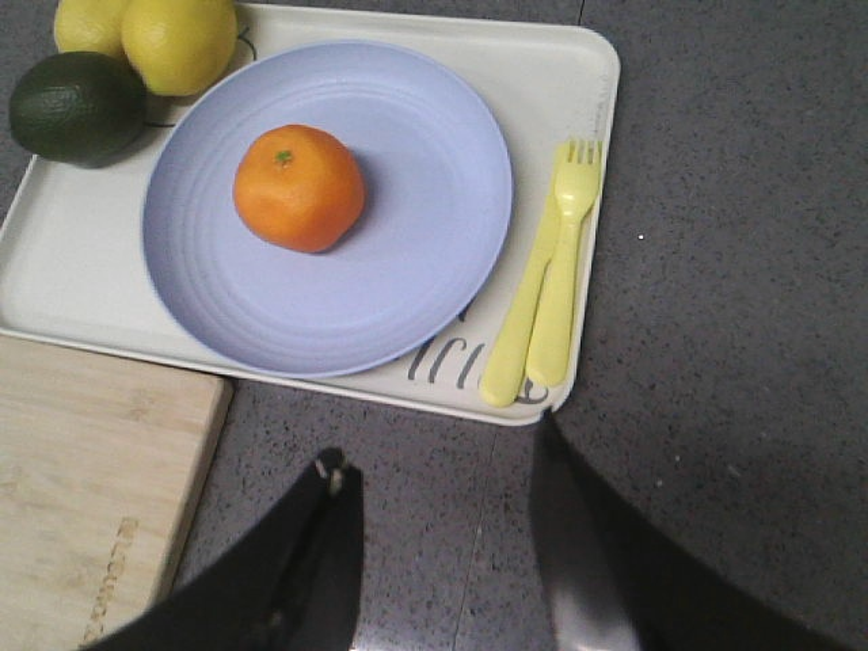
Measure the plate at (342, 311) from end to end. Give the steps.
True size: about 22.6 cm
Endpoints: (148, 269), (507, 149)
Size in pixels = sqrt((507 - 148)^2 + (269 - 149)^2) = 379 px
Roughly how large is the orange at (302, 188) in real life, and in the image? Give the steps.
True size: about 7.3 cm
Endpoints: (239, 167), (362, 208)
Size in pixels = sqrt((362 - 239)^2 + (208 - 167)^2) = 130 px
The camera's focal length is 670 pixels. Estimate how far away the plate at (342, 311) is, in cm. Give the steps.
Depth = focal length * true size / size in pixels = 670 * 22.6 / 379 = 40.0 cm
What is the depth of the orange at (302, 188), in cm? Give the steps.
Depth = focal length * true size / size in pixels = 670 * 7.3 / 130 = 37.6 cm
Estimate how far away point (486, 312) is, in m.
0.388
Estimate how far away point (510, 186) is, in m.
0.380
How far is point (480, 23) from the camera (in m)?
0.448
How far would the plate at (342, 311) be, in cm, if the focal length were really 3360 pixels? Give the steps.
Depth = focal length * true size / size in pixels = 3360 * 22.6 / 379 = 200.4 cm
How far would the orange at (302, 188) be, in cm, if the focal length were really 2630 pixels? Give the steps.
Depth = focal length * true size / size in pixels = 2630 * 7.3 / 130 = 147.7 cm
